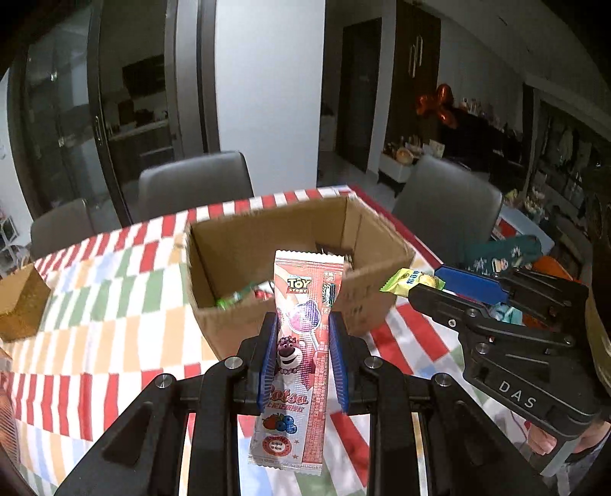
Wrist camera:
Can you tell how far pixel (143,174) is from the camera? No need to be exact. Answer: ~590 mm.
camera to pixel (367,111) distance pls
No need to be exact. Answer: ~2416 mm.
How much farther than pixel (495,250) is pixel (474,190) from the camera? No need to be exact. Answer: ~82 mm.
